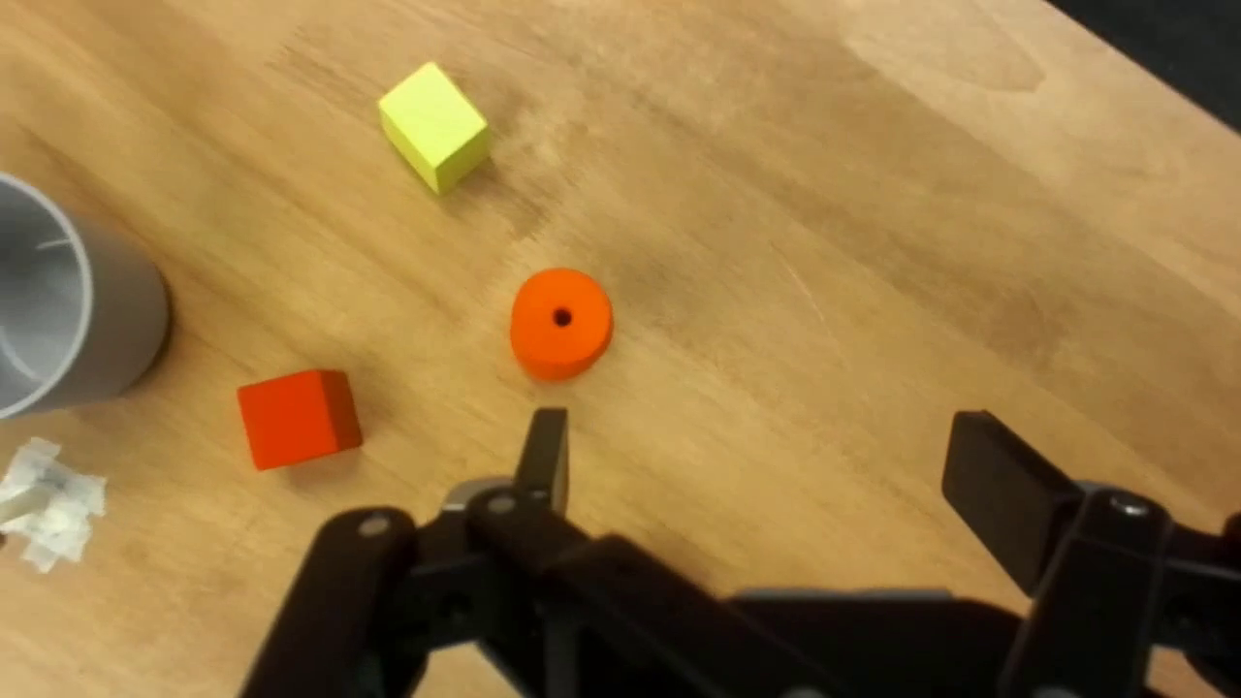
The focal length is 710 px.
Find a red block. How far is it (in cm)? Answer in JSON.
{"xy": [299, 419], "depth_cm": 26.8}
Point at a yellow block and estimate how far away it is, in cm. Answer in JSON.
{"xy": [436, 128], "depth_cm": 27.5}
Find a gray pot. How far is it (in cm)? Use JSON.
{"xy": [127, 309], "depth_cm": 26.2}
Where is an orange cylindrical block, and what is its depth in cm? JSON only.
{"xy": [560, 324], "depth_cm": 26.7}
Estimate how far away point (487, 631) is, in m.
0.115
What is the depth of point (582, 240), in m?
0.304
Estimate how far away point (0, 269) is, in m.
0.284
